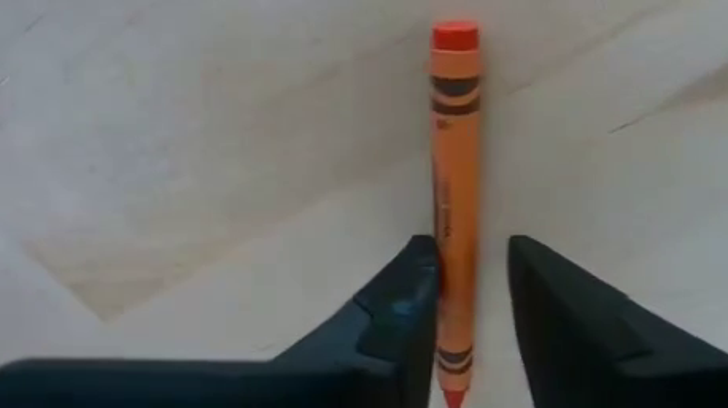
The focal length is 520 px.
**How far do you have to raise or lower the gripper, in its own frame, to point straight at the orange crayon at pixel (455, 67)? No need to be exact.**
The orange crayon is 42 mm up.

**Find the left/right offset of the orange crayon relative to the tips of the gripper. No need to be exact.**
Estimate: 6 mm to the left.

